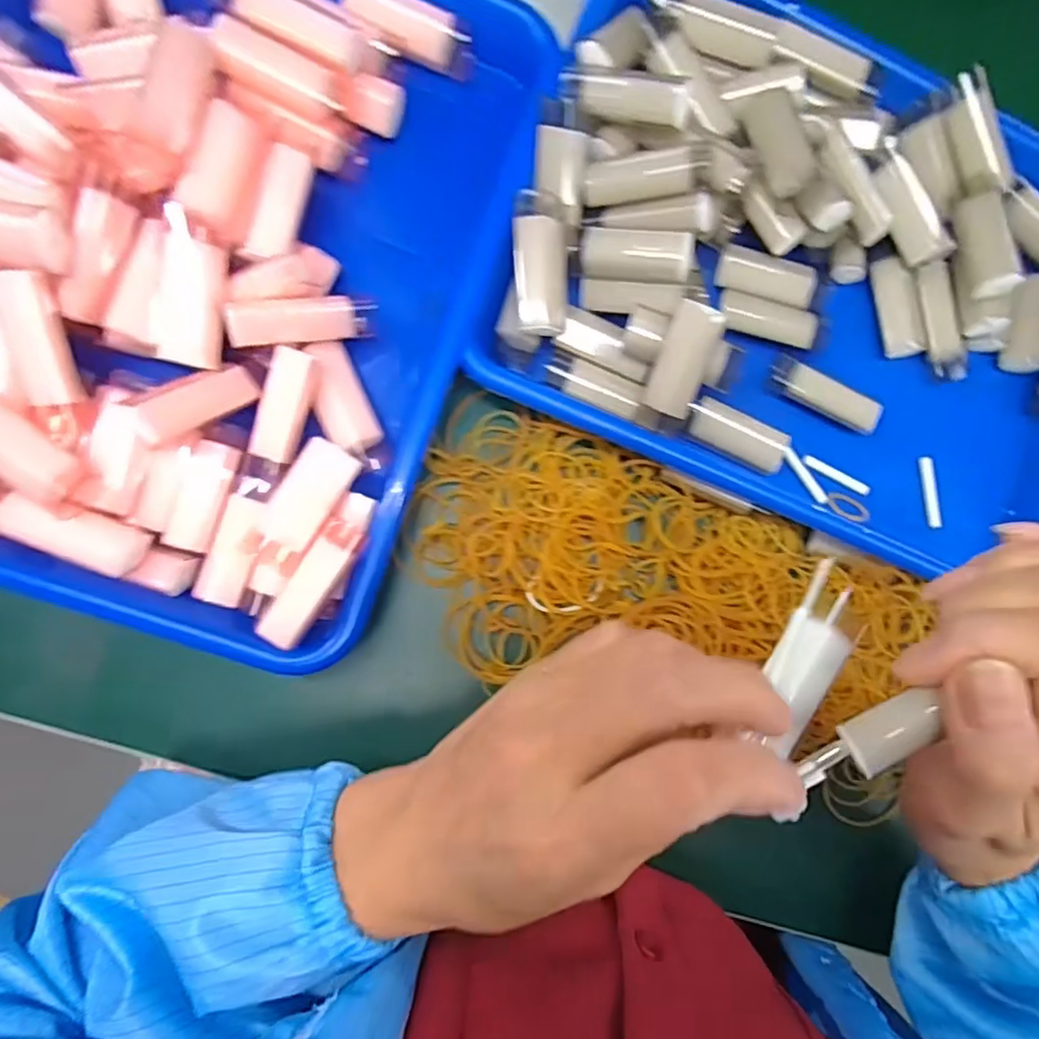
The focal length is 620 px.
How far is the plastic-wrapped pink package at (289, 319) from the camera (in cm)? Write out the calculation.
Edges: (224, 325), (373, 313)
Real span ≈ 6.8 cm
Span in pixels = √((373 - 224)² + (325 - 313)²) = 149 px
Distance = focal length · real span / span in pixels = 620 · 6.8 / 149 = 28.3 cm
